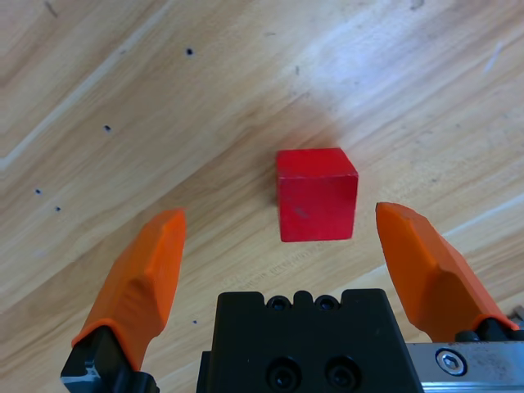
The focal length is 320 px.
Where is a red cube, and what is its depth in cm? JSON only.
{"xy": [317, 194], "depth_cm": 16.6}
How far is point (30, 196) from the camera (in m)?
0.212
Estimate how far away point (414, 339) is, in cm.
27.9
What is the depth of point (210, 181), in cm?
20.7
